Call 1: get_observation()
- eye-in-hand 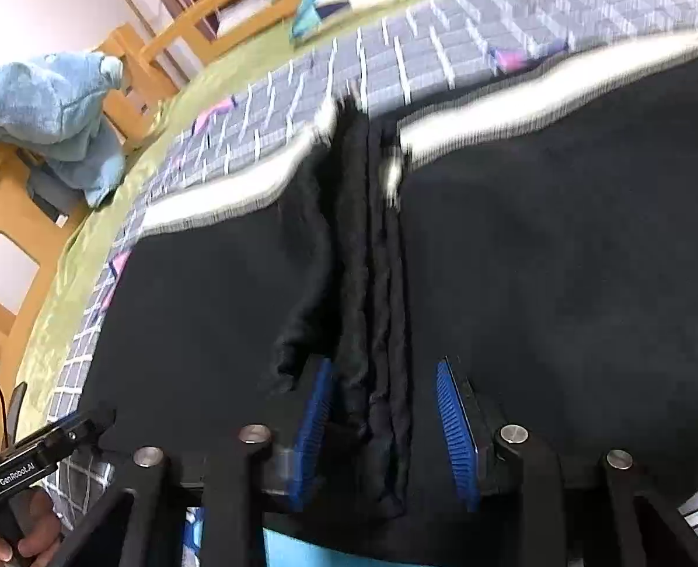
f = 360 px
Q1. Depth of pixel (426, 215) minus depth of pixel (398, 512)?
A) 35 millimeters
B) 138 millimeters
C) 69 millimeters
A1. C

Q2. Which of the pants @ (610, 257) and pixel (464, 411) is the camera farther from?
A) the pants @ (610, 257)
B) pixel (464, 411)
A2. A

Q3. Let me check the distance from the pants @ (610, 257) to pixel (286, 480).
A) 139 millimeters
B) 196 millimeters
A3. A

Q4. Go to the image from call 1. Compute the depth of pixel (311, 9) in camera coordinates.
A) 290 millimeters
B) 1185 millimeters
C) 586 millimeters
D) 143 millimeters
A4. C

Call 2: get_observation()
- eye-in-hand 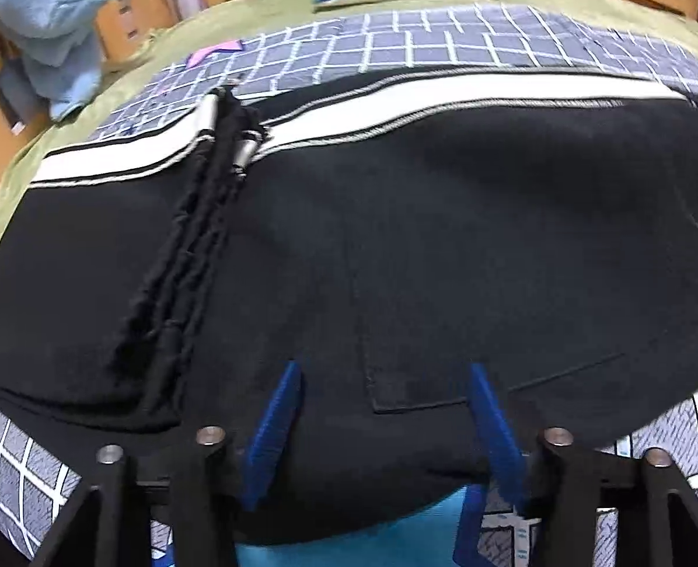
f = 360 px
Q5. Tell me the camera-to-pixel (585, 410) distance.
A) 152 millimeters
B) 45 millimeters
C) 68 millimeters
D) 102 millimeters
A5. D

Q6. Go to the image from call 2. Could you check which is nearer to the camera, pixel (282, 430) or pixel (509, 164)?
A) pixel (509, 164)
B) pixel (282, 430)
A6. B

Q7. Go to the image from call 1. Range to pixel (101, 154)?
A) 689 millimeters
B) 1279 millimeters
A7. A

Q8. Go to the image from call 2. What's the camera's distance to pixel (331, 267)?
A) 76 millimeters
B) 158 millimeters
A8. B

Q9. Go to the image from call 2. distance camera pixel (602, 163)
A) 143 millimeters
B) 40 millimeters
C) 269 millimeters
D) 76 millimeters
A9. A

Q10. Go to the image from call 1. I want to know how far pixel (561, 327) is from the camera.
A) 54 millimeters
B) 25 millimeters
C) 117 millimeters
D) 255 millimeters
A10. C

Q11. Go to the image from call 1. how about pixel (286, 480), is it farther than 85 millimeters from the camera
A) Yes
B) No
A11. B

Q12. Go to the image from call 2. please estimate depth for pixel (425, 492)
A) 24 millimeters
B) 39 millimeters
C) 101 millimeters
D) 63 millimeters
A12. C

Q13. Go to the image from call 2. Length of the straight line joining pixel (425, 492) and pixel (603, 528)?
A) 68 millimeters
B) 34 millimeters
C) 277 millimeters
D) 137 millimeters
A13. A

